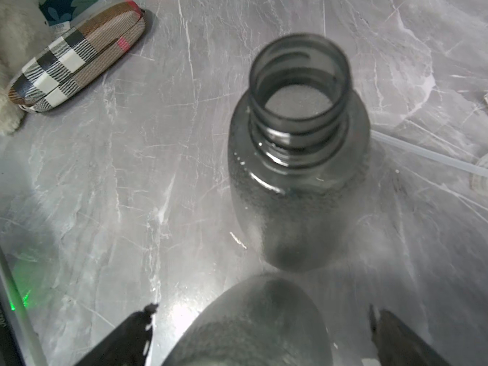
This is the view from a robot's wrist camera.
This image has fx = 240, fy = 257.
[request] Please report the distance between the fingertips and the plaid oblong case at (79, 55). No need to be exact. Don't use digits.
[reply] Thirty centimetres.
